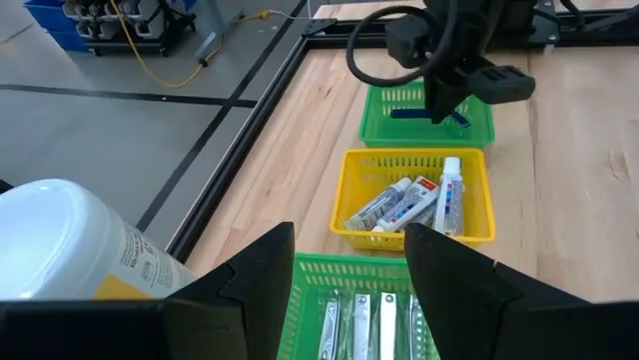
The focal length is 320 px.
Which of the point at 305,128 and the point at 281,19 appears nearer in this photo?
the point at 305,128

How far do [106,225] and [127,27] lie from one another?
120.84 inches

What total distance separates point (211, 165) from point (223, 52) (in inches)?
48.38

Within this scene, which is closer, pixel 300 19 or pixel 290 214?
pixel 290 214

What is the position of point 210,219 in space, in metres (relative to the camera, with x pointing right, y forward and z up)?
(-0.151, 0.436, -0.049)

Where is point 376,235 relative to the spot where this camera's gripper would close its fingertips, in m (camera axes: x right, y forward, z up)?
(0.043, 0.203, -0.032)

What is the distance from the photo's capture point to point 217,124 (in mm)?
1975

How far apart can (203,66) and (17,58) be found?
2.326 meters

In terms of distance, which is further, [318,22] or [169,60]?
[169,60]

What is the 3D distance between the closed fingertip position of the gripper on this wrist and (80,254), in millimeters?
159

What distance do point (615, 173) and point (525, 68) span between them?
213 mm

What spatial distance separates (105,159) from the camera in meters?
1.976

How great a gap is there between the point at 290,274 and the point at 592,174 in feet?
1.365

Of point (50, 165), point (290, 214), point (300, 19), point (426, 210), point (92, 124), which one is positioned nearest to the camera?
point (426, 210)

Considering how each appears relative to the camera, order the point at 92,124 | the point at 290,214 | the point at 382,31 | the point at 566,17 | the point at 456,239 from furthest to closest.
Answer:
the point at 92,124, the point at 382,31, the point at 566,17, the point at 290,214, the point at 456,239

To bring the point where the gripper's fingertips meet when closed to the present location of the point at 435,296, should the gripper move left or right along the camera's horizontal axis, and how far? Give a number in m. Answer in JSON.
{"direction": "right", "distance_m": 0.019}

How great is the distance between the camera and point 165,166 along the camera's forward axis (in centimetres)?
182.8

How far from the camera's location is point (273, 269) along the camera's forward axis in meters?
0.079

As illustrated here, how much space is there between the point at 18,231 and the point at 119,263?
5.6 centimetres

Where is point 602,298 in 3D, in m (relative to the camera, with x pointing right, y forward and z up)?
(0.253, 0.289, -0.104)

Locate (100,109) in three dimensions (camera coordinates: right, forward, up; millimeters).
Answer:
(-1634, 2357, 539)

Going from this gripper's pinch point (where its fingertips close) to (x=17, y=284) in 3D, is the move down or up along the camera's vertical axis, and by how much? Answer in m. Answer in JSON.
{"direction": "down", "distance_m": 0.032}

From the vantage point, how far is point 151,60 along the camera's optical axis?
269.0 cm

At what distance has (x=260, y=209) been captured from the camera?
0.431 metres

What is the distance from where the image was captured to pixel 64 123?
7.641 ft

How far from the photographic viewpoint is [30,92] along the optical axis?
108.08 inches

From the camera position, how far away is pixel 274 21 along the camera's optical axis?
269.5 centimetres
